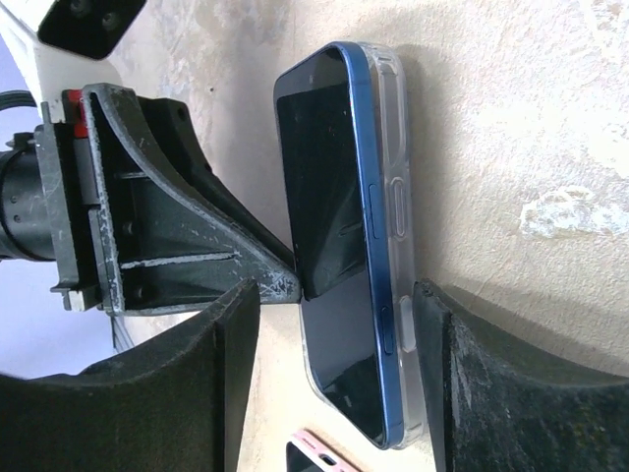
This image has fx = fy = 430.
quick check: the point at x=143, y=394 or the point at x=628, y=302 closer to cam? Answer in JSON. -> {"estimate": "point at x=143, y=394"}
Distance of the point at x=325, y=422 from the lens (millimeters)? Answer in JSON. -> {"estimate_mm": 226}
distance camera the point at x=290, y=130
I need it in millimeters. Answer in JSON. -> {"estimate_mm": 174}
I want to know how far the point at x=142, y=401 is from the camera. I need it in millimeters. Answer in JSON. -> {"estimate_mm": 62}
